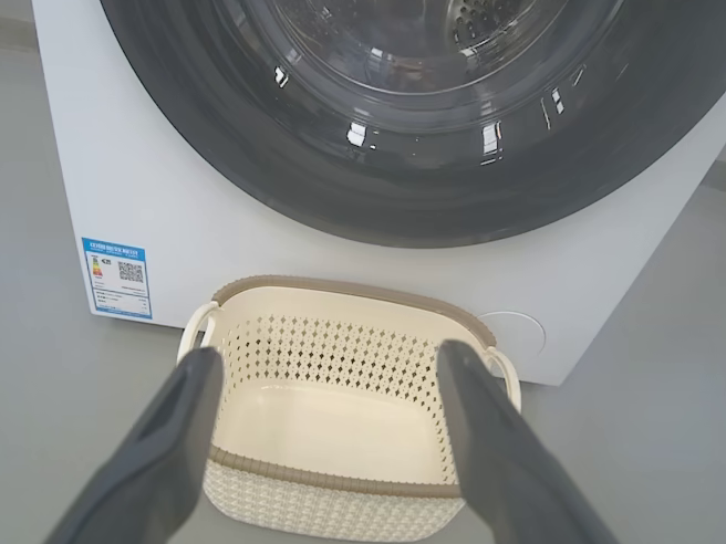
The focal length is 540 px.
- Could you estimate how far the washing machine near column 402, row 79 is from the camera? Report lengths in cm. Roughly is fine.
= 44
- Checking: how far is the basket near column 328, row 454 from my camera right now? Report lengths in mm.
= 535
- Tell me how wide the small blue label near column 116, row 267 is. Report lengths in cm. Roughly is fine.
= 6
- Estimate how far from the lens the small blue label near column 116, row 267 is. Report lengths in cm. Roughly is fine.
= 55
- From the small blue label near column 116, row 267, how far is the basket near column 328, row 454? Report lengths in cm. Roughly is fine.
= 28
